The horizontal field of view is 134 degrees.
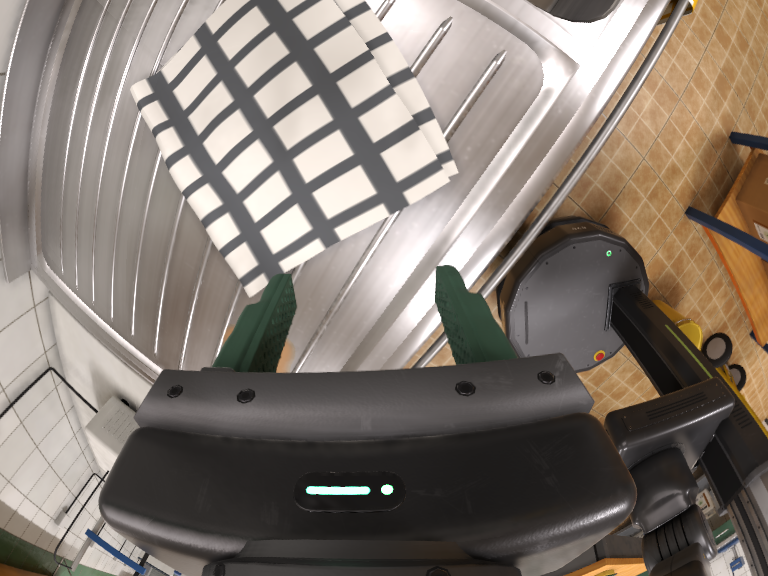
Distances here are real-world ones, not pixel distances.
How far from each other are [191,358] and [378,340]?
24.6cm

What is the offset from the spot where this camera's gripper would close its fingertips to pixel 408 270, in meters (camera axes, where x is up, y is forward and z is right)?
(0.014, 0.103, 0.030)

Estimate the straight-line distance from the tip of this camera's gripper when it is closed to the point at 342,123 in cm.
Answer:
13.2

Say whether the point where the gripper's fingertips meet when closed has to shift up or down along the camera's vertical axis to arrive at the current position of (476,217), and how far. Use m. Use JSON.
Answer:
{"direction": "up", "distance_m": 0.052}

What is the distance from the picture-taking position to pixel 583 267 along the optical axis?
2.884 ft

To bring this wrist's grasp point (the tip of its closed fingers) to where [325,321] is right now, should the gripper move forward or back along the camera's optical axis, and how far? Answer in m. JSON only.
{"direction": "forward", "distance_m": 0.133}

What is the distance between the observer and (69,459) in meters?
0.64

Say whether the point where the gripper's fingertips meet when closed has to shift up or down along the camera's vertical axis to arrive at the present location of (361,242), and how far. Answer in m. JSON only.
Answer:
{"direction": "up", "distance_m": 0.036}

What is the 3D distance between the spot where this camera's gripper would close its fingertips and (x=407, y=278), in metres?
0.11

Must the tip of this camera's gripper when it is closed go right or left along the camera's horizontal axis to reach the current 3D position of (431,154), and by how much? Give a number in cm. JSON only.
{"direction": "right", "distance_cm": 4.4}

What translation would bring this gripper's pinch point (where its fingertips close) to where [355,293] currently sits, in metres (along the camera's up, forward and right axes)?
(-0.005, 0.119, -0.015)

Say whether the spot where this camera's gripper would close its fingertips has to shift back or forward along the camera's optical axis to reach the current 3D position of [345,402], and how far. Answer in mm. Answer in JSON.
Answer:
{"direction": "back", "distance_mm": 96}

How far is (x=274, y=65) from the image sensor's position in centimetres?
20.0

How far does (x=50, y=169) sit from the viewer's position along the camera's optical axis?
263mm

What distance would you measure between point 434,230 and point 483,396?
0.638ft

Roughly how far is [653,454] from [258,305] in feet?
2.21

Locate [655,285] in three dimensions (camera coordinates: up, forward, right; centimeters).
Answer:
(1.1, 110.1, 119.5)

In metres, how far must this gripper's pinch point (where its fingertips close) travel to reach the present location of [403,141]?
0.12

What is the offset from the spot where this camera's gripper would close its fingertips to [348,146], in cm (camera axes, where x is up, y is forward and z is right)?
(10.3, 6.1, -1.6)

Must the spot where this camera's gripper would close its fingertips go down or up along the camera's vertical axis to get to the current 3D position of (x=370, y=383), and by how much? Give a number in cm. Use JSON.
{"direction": "down", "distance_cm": 2.2}
